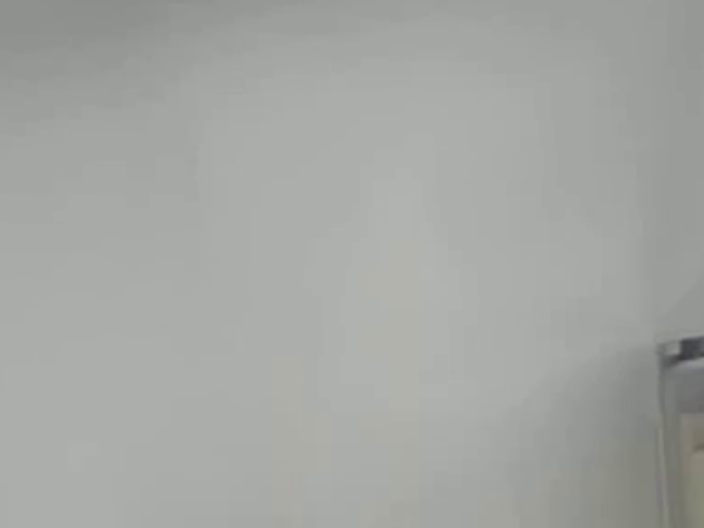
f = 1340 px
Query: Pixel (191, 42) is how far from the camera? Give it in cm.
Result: Around 31.7 centimeters
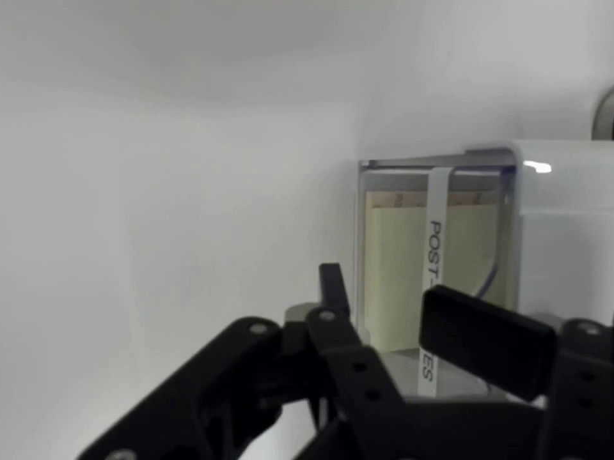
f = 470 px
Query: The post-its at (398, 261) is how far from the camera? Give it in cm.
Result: Around 23.9 centimeters
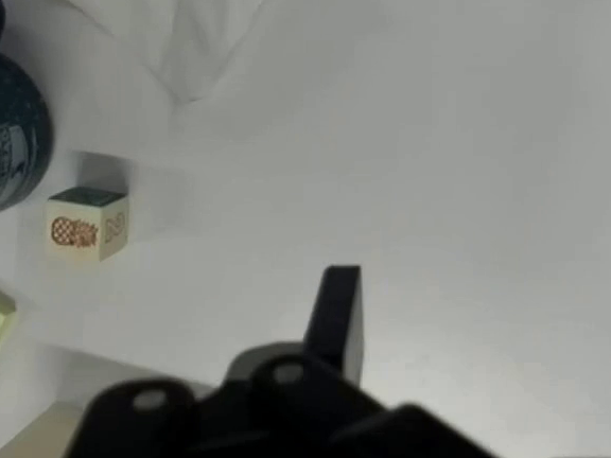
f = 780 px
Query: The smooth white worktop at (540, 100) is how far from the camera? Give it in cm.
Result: Around 37.9 centimeters
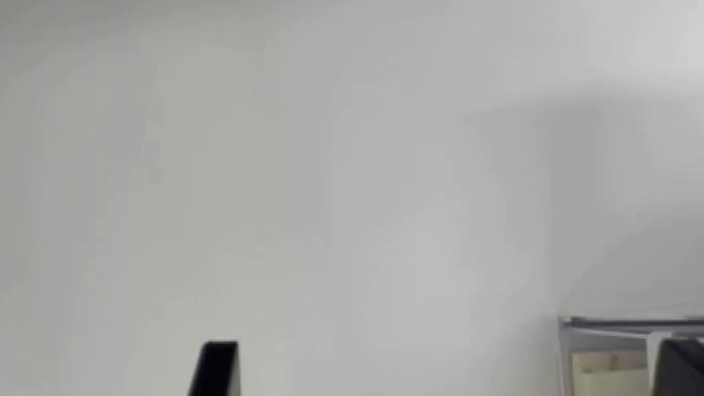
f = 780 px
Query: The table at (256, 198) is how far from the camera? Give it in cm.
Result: Around 36.1 centimeters
